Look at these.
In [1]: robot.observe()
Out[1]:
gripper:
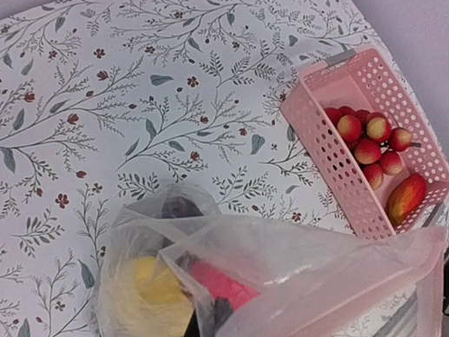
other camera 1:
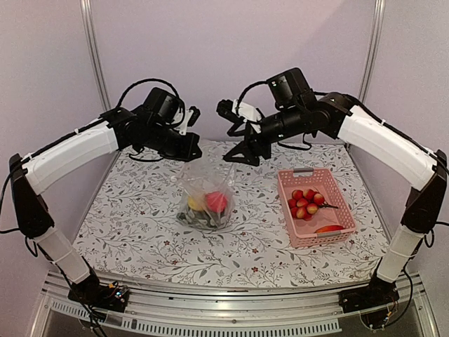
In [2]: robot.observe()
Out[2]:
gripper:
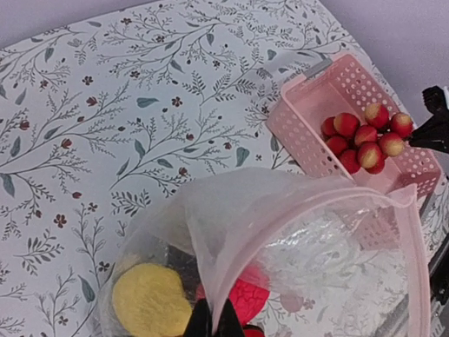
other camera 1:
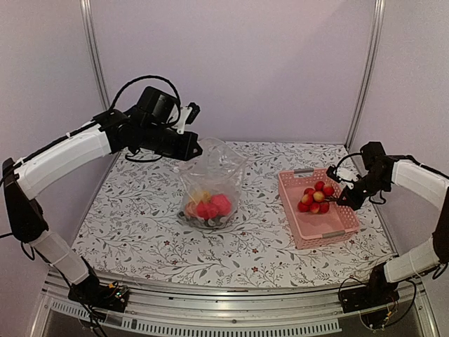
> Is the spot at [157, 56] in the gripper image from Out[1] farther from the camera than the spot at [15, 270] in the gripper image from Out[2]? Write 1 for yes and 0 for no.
1
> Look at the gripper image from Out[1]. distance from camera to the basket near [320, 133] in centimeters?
about 37.9 centimetres
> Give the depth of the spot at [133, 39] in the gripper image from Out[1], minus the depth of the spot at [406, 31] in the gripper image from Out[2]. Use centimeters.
-16.3 centimetres
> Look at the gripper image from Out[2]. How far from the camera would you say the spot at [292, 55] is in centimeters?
about 54.2 centimetres
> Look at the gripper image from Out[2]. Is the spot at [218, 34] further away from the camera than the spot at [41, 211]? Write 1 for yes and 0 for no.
1
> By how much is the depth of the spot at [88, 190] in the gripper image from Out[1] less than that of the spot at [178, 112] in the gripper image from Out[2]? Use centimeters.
10.1 centimetres
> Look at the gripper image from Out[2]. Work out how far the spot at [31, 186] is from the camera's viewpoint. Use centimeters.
about 32.7 centimetres
